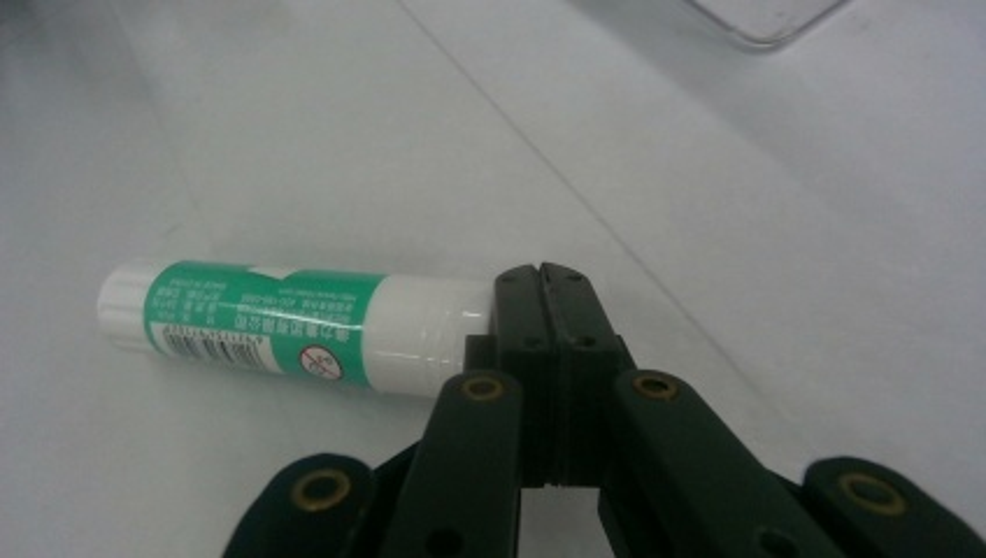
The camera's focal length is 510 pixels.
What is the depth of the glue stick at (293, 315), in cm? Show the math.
Real size ≈ 2.3 cm
Edges: (288, 374), (298, 269)
Size in the image = √((298 - 288)² + (374 - 269)²) = 105 px
Depth = focal length × real size / size in the image = 510 × 2.3 / 105 = 11.2 cm
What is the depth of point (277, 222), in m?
0.15
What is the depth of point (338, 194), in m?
0.15
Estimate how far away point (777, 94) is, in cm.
12.9
